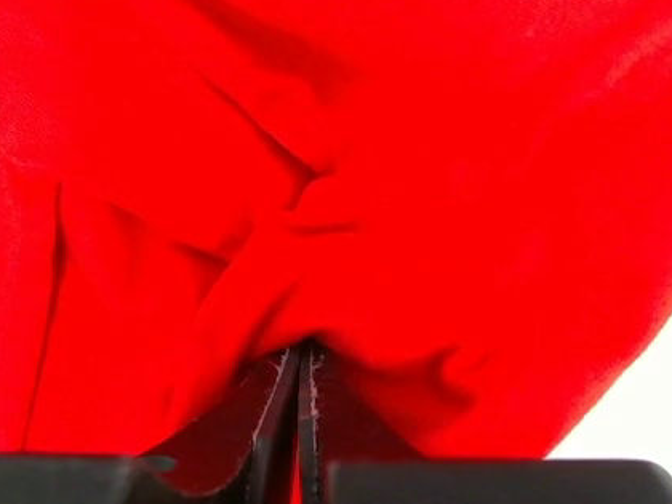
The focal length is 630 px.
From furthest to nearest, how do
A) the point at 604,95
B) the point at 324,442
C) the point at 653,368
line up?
1. the point at 653,368
2. the point at 604,95
3. the point at 324,442

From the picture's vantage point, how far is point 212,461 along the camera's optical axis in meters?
0.075

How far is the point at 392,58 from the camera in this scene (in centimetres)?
12.5

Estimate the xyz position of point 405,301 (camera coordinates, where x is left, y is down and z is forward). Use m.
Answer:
(-0.014, 0.010, 0.130)

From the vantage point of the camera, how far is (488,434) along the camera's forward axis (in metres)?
0.131

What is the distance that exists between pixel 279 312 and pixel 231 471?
0.061 meters

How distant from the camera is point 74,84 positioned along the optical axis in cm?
13.2

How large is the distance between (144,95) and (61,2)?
25mm

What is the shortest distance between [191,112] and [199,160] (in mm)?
10

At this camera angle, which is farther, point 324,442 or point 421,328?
point 421,328

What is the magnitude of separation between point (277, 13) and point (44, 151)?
0.186 feet

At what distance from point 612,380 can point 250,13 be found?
10.6cm

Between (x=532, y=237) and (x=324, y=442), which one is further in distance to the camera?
(x=532, y=237)

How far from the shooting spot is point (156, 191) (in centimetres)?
13.3

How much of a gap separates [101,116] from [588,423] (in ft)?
0.432

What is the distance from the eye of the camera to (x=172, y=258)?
138 mm

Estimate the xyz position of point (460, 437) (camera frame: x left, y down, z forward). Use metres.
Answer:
(-0.026, 0.039, 0.131)

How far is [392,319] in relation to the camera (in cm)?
12.8

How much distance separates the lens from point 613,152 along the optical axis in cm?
12.8

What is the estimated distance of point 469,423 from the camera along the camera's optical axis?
131 millimetres

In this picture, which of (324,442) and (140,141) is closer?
(324,442)

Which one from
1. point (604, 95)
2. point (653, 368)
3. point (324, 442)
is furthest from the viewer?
point (653, 368)

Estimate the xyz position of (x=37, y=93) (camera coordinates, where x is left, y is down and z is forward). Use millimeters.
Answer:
(63, -33, 132)
